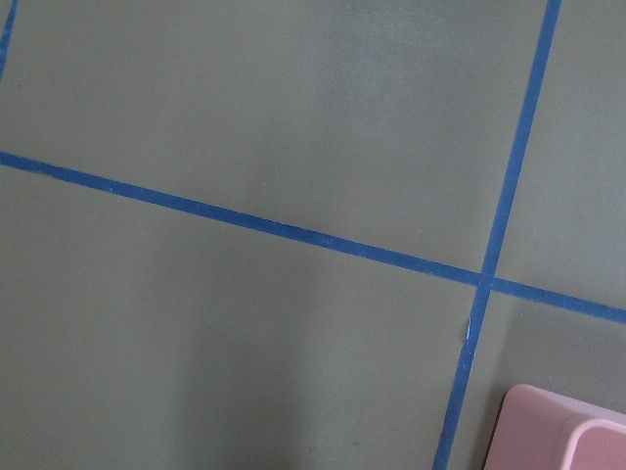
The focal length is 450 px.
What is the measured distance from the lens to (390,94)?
342 millimetres

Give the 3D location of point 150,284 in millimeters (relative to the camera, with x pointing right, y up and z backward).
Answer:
(-123, -38, -340)

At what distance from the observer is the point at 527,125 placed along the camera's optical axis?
1.109 feet

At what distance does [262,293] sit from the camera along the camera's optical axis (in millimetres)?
338

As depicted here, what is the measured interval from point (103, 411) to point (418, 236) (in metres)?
0.269

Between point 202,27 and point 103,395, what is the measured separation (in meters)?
0.288

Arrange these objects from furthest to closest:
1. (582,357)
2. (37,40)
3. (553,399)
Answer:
(37,40), (582,357), (553,399)

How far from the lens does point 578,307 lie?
1.087 feet

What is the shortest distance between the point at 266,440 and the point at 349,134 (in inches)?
9.26

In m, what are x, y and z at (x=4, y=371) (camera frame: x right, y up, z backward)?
(-0.234, -0.104, -0.340)

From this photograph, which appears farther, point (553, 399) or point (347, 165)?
point (347, 165)

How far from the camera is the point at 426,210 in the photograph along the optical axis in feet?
1.106

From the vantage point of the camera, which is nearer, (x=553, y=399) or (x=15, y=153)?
(x=553, y=399)

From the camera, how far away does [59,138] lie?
347 mm

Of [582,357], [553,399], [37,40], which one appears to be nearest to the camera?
[553,399]

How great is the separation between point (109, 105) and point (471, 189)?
0.283 m

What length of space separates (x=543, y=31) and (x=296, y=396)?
330 millimetres

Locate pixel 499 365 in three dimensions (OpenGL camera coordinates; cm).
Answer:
(13.6, -9.7, -33.1)

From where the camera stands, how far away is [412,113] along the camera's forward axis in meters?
0.341

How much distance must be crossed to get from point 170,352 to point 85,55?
0.237 metres

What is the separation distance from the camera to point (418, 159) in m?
0.339

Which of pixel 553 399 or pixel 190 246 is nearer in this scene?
pixel 553 399

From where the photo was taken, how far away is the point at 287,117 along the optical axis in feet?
1.126
